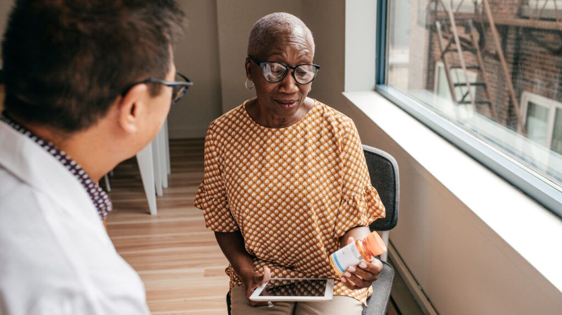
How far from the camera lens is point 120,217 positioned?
3.53 metres

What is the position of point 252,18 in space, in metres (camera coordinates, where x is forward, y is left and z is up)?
(5.02, 0.27, 1.35)

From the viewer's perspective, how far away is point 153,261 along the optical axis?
2.97m

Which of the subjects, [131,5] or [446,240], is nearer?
[131,5]

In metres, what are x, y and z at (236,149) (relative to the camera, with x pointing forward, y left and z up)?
(1.57, 0.14, 0.02)

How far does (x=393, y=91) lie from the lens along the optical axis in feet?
10.2

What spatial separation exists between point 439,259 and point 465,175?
0.33 meters

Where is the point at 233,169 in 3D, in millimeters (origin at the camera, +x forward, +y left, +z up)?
(1560, 143, -35)

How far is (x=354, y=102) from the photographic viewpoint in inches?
117

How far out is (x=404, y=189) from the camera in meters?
2.19

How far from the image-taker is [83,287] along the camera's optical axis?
65 centimetres

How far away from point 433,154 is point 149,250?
1841 millimetres

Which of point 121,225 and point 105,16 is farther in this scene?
point 121,225

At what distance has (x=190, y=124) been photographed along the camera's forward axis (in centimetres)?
541

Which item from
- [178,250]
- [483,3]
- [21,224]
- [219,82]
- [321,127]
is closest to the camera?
[21,224]

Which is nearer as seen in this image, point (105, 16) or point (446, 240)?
point (105, 16)

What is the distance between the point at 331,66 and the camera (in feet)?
12.1

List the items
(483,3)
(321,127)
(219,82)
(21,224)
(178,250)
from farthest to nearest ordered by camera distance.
(219,82) > (178,250) > (483,3) > (321,127) > (21,224)

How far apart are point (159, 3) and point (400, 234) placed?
1.78 m

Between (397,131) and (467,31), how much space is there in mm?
519

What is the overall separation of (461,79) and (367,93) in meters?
0.92

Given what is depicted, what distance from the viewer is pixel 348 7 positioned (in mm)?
3133

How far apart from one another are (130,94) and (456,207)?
1177mm
